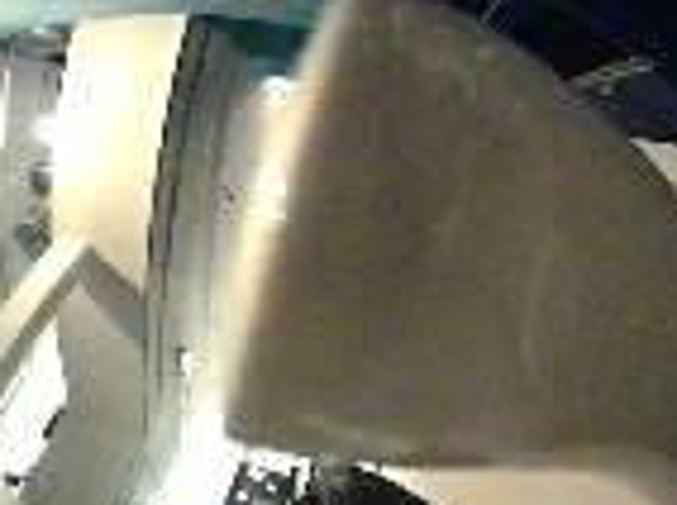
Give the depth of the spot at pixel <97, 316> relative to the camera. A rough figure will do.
About 355 centimeters
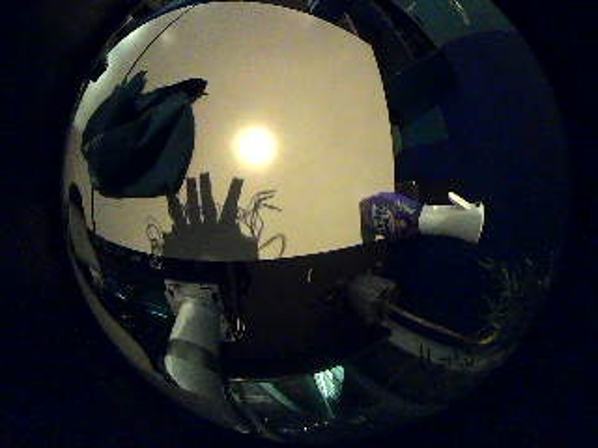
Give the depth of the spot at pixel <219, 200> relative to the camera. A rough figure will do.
About 20 centimeters
